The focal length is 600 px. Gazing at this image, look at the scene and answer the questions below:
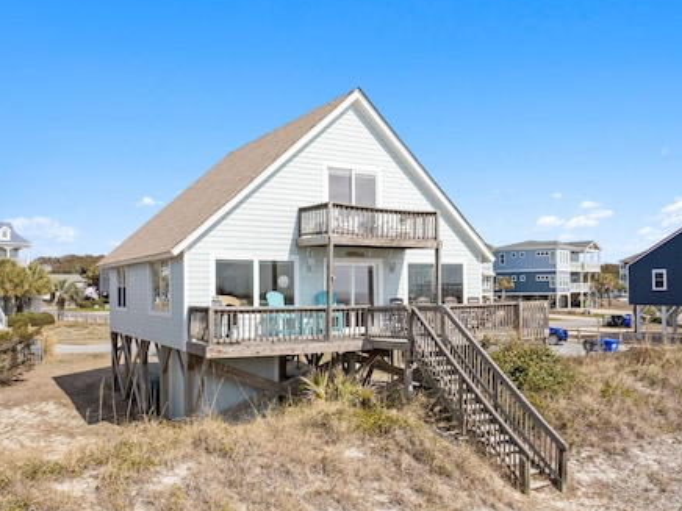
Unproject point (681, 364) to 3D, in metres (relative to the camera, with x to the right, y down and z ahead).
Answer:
(11.09, 3.57, 18.88)

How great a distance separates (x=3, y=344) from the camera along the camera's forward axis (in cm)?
2852

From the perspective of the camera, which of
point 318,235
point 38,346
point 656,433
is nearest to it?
point 656,433

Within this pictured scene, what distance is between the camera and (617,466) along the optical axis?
41.7 ft

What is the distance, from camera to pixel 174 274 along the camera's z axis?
17662mm

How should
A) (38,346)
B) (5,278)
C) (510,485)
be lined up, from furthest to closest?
(5,278), (38,346), (510,485)

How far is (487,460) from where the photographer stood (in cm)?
1170

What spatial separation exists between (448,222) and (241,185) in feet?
24.7

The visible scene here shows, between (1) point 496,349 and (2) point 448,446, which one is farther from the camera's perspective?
(1) point 496,349

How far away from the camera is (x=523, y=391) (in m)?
15.3

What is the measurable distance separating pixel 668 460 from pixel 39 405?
21470 mm

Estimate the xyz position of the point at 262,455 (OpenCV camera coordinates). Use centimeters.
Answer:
(-137, 352, 1052)

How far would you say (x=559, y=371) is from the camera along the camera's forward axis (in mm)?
16092

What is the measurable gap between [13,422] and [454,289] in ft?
51.2

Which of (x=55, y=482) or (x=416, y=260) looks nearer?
(x=55, y=482)

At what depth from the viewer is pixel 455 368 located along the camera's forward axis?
13.1 meters

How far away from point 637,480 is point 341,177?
12.1 m

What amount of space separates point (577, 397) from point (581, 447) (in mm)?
2312

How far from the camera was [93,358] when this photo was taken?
115ft

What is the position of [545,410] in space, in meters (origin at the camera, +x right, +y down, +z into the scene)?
(5.12, 3.88, 14.68)

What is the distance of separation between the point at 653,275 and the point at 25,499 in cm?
4408

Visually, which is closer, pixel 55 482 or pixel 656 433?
pixel 55 482

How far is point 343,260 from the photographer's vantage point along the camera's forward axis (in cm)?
1937
